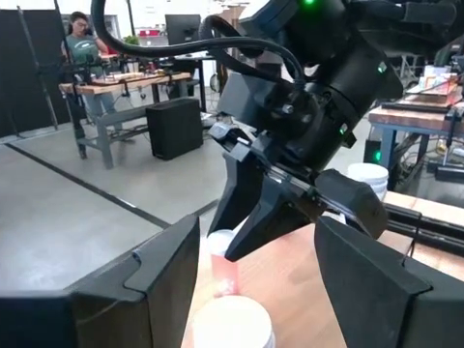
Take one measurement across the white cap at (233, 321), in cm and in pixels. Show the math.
Physical size ≈ 3.8 cm
Edge pixels: (193, 321), (270, 321)
Size in the image = 270 - 193 = 77 px
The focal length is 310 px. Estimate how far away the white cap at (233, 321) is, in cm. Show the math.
Distance = focal length · physical size / size in the image = 310 · 3.8 / 77 = 15.3 cm
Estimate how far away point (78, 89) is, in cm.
293.6
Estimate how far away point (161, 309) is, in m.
0.065
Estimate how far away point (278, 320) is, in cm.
25.3
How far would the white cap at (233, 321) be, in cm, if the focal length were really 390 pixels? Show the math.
Distance = focal length · physical size / size in the image = 390 · 3.8 / 77 = 19.2 cm
